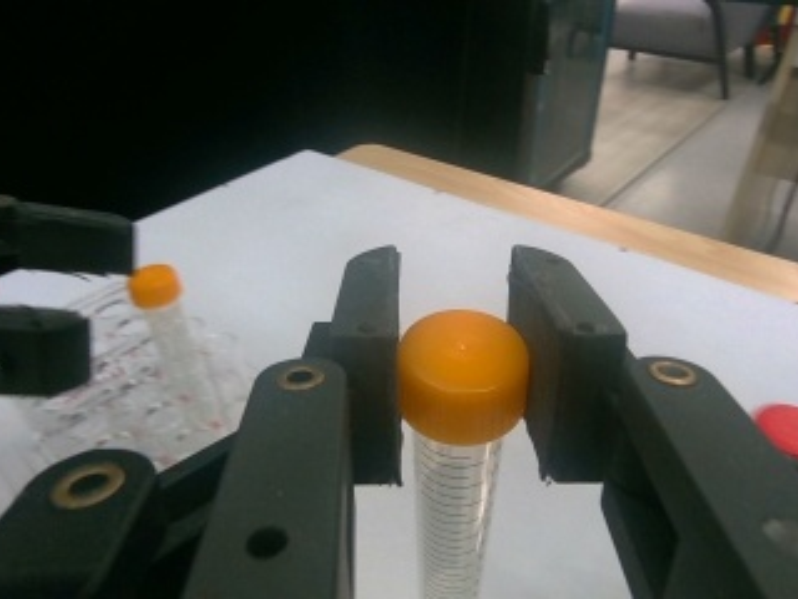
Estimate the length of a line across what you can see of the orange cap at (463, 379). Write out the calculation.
True span ≈ 2.2 cm
Edges: (463, 310), (463, 443)
Span in pixels = 443 − 310 = 133 px
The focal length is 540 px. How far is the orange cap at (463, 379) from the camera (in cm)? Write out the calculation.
Depth = focal length × true span ÷ span in pixels = 540 × 2.2 ÷ 133 = 8.9 cm
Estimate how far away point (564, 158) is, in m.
1.990
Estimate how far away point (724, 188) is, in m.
2.152
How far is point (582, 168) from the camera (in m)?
2.159
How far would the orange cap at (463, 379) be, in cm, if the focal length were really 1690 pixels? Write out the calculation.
Depth = focal length × true span ÷ span in pixels = 1690 × 2.2 ÷ 133 = 28.0 cm
